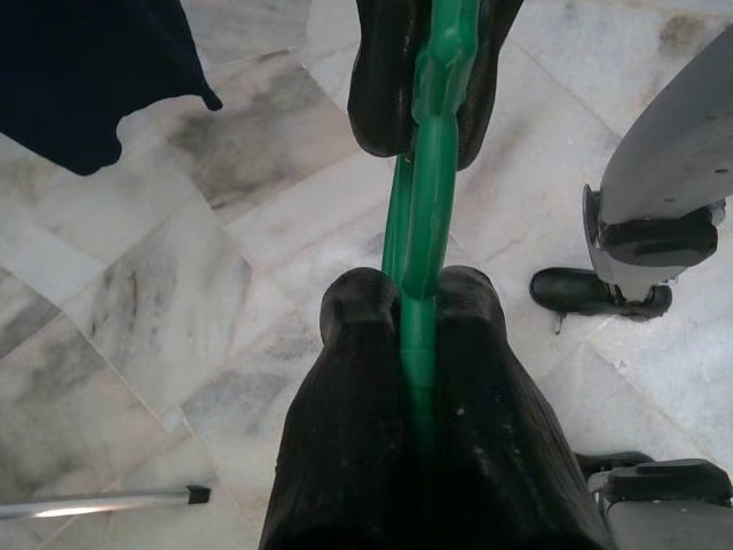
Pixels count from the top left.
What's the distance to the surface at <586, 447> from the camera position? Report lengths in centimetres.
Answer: Close to 63.1 cm.
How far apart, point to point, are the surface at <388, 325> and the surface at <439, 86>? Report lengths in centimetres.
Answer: It's about 3.8 cm.
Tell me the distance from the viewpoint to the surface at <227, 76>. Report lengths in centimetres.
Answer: About 93.5 cm from the camera.
